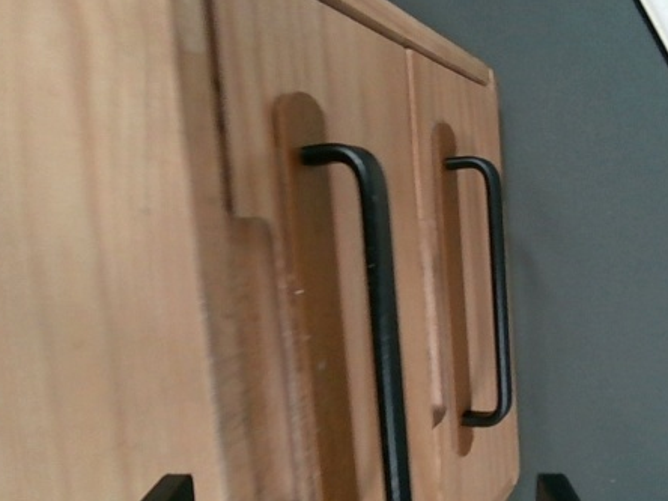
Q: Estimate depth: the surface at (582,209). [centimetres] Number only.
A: 43.3
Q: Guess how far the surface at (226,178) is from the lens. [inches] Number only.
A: 7.6
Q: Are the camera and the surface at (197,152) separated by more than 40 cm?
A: no
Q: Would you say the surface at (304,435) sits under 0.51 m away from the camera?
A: yes
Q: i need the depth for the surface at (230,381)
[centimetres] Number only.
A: 18.6
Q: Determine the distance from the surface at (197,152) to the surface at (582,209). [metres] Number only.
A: 0.341
